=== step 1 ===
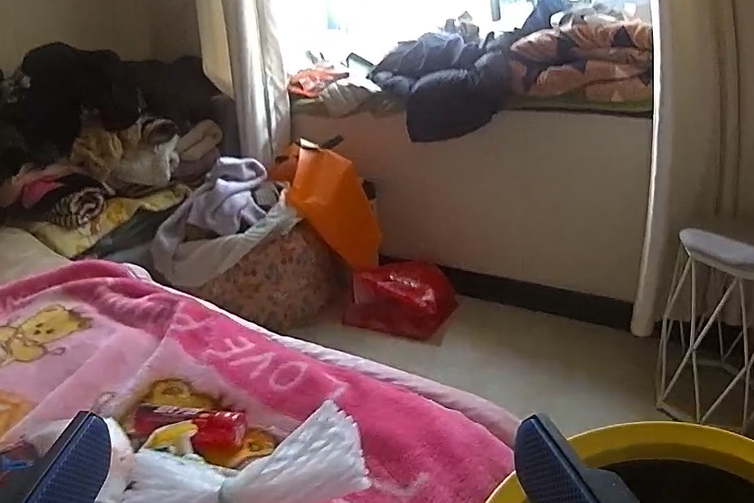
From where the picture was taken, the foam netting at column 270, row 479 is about 0.23 metres away.
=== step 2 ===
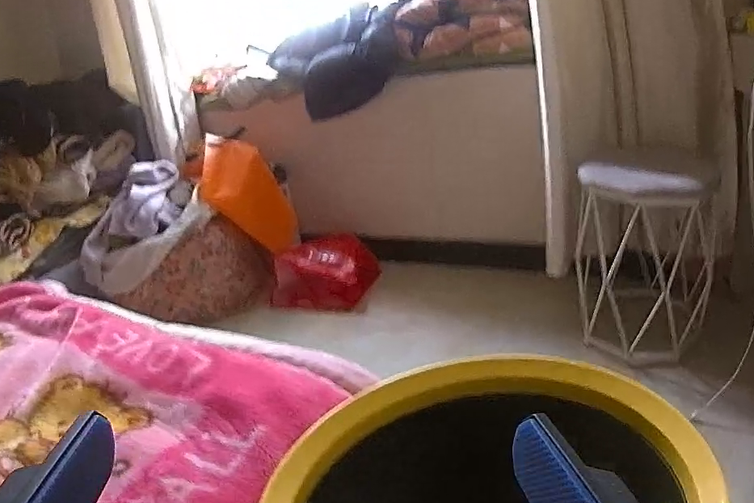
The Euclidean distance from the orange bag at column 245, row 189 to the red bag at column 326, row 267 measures 0.37 metres.
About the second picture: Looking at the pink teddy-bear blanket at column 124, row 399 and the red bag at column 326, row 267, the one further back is the red bag.
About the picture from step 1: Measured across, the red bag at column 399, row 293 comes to 0.36 metres.
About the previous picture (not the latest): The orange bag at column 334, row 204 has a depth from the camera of 1.57 metres.
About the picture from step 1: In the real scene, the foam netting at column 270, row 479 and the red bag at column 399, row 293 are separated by 1.34 metres, point to point.
